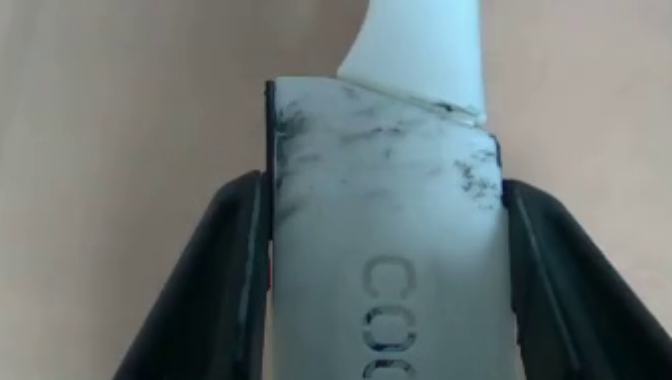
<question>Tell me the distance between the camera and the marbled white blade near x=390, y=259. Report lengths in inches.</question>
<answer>Looks like 4.3 inches.</answer>
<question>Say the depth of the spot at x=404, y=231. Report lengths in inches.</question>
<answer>The depth is 4.4 inches.</answer>
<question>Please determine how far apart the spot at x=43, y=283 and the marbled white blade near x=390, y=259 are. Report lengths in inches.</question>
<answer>It comes to 3.5 inches.</answer>
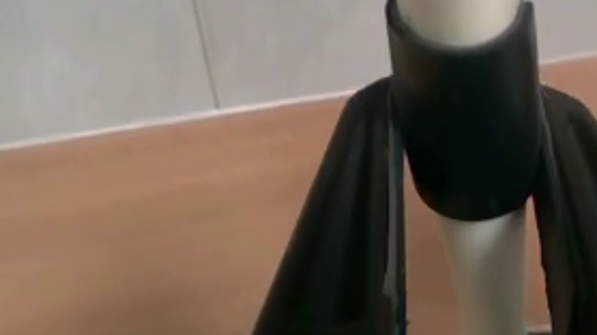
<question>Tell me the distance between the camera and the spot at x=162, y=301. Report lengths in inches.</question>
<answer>Looks like 19.3 inches.</answer>
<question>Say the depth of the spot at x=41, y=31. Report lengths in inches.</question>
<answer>The depth is 22.7 inches.</answer>
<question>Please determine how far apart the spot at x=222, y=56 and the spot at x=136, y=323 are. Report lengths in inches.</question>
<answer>It comes to 9.4 inches.</answer>
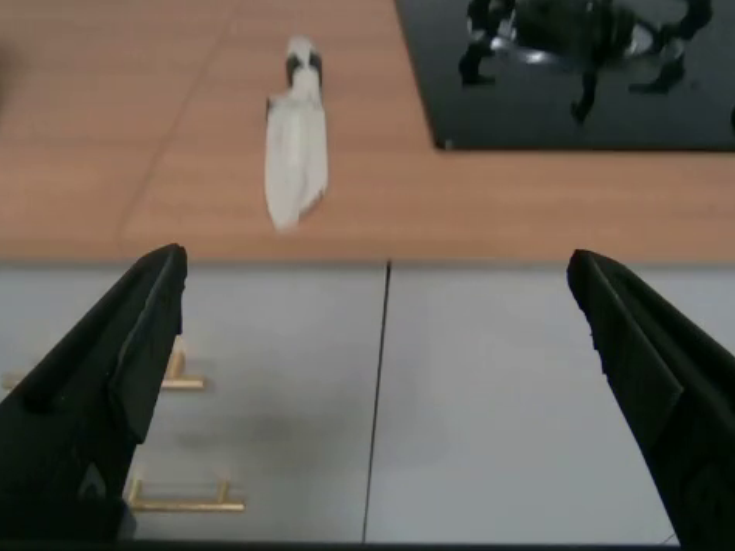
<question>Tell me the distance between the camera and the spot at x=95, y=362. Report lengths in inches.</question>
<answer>Looks like 3.2 inches.</answer>
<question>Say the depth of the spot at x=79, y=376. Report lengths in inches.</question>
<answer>The depth is 3.1 inches.</answer>
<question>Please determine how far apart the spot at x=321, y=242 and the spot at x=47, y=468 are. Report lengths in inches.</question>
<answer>It comes to 9.2 inches.</answer>
